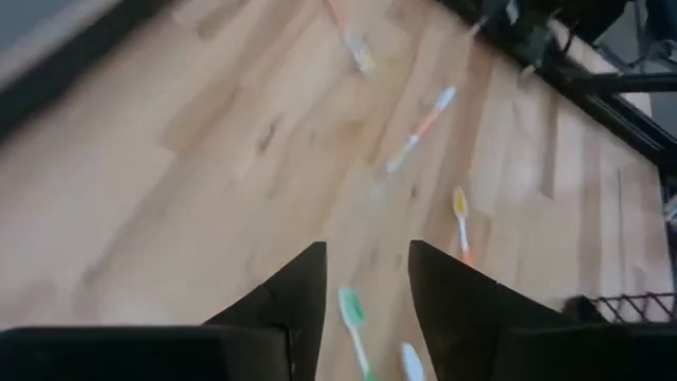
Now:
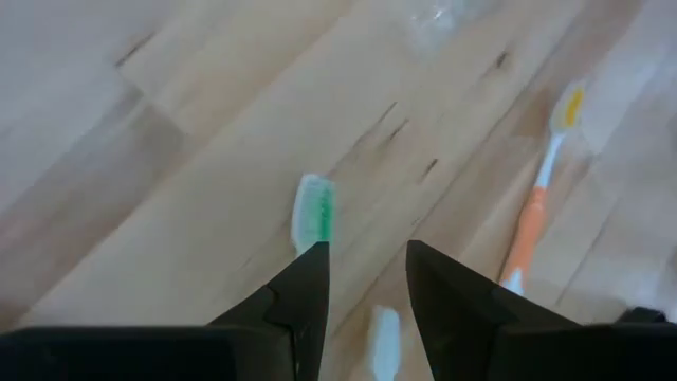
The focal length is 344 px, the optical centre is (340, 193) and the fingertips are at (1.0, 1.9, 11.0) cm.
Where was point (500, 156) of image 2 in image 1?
[434, 239]
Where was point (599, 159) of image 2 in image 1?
[494, 217]
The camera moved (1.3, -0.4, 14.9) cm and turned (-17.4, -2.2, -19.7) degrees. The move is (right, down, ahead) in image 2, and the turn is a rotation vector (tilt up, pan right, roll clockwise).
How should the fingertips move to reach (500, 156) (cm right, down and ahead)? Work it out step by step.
In image 1: (434, 239)
Lens distortion: small
With the camera's turn undone = (434, 239) rotated by (17.4, 2.2, 19.7) degrees = (444, 167)
Disparity in x = 444 - 500 = -56 px
Pixels from centre = 444 - 340 = 104 px
Depth = (focal length * move right - pixels from centre * move ahead) / disparity = (344 * 1.3 - 104 * 14.9) / (-56) = (447.2 - 1549.6) / (-56) = -1102.4 / (-56) = 19.7 cm
Right of the camera = (x - centre x) * depth / focal length = (500 - 340) * 19.7 / 344 = 9.2 cm
Down from the camera = (y - centre y) * depth / focal length = (156 - 193) * 19.7 / 344 = -2.1 cm
Offset = (right, down, depth) - fingertips = (9.2, -2.1, 19.7) - (1.0, 1.9, 11.0) = (8.2, -4.0, 8.7) cm
Between the fingers? no
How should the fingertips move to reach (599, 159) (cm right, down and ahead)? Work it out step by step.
In image 1: (494, 217)
Lens distortion: small
With the camera's turn undone = (494, 217) rotated by (17.4, 2.2, 19.7) degrees = (511, 167)
Disparity in x = 511 - 599 = -88 px
Pixels from centre = 511 - 340 = 171 px
Depth = (focal length * move right - pixels from centre * move ahead) / disparity = (344 * 1.3 - 171 * 14.9) / (-88) = (447.2 - 2547.9) / (-88) = -2100.7 / (-88) = 23.9 cm
Right of the camera ~ 18.2 cm
Down from the camera ~ -2.4 cm
Offset = (right, down, depth) - fingertips = (18.2, -2.4, 23.9) - (1.0, 1.9, 11.0) = (17.2, -4.3, 12.9) cm
Between the fingers? no
